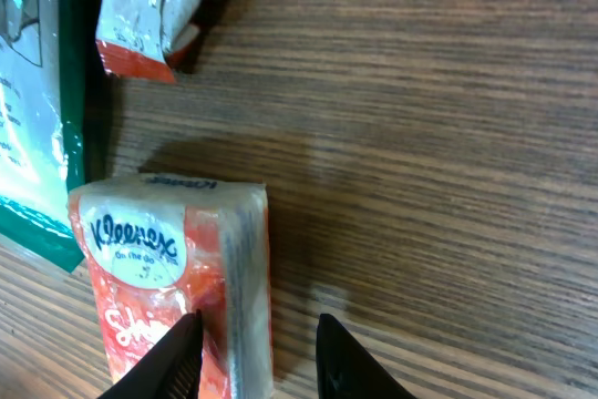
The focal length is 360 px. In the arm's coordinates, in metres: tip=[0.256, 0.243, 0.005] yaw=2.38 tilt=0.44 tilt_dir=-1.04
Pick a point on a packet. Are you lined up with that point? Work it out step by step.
Packet: pixel (169, 228)
Going straight down, the gripper lands at: (258, 329)
Offset right in the image ≈ -0.021 m
Offset up in the image ≈ 0.029 m
Image right, in the arm's axes = (cos(yaw), sin(yaw)) = (cos(2.38), sin(2.38)) = (-0.724, 0.690)
Image up, in the arm's axes = (-sin(yaw), cos(yaw)) = (-0.690, -0.724)
Move = offset right · image right + offset up · image up = -0.021 · (-0.724, 0.690) + 0.029 · (-0.690, -0.724) = (-0.005, -0.035) m
Target = tip + move = (0.256, 0.243) + (-0.005, -0.035) = (0.251, 0.208) m
Length of the move = √((-0.005)² + (-0.035)²) = 0.035 m
Lined up (within 0.02 m)? 0.035 ≥ 0.02, so no
